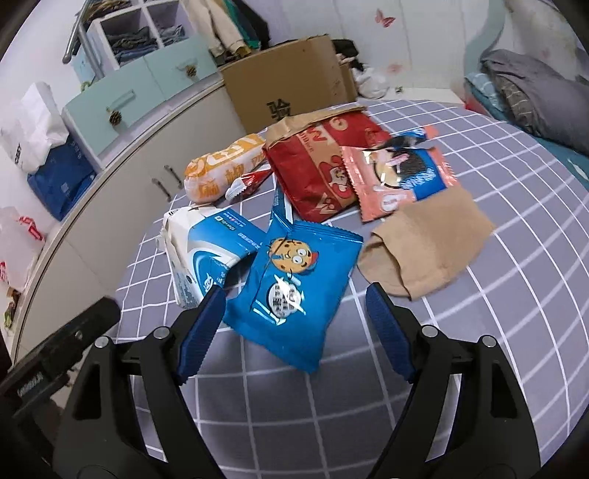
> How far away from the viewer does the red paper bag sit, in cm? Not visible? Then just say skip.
16.6 centimetres
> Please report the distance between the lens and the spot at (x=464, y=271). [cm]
11.3 centimetres
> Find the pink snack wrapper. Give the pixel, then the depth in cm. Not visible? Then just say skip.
(x=398, y=172), 15.7 centimetres
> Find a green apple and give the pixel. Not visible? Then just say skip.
skip
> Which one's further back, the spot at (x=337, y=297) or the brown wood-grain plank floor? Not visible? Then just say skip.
skip
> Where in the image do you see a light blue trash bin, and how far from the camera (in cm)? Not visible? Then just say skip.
skip
